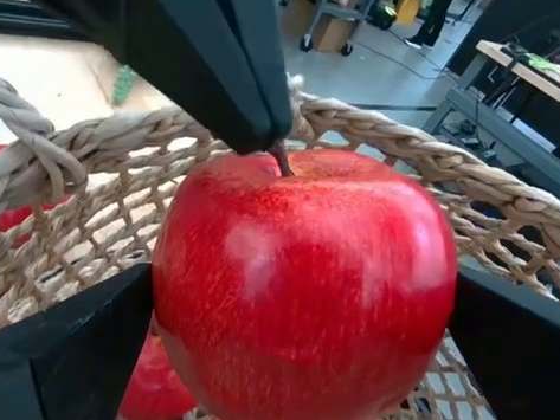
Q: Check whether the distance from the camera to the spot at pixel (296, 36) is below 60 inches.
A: nope
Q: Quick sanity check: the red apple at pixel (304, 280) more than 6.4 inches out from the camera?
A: nope
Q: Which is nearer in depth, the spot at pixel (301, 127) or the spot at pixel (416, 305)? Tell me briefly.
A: It's the spot at pixel (416, 305).
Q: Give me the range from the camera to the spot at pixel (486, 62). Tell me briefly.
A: 86.5 inches from the camera.
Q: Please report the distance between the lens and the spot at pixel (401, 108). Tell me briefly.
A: Maybe 127.8 inches.
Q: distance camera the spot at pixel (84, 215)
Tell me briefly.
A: The depth is 8.3 inches.
